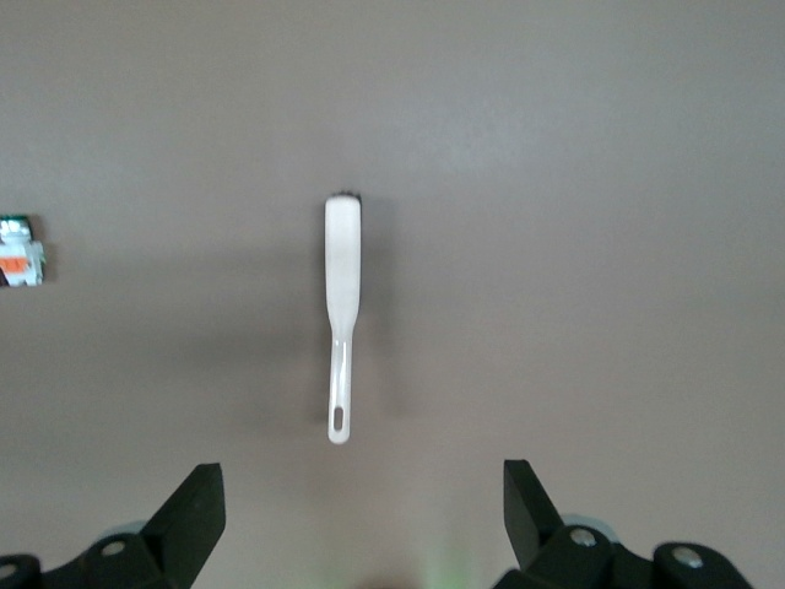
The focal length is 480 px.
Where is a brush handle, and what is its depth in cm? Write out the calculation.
Location: (341, 346)
Edges: (338, 443), (341, 339)
Apparent size = √((341 - 338)² + (443 - 339)²) = 104 px
Physical size ≈ 13.0 cm
Depth = focal length · physical size / apparent size = 480 · 13.0 / 104 = 60.0 cm
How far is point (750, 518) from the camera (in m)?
0.660
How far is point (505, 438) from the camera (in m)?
0.633
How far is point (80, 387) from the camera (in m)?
0.619
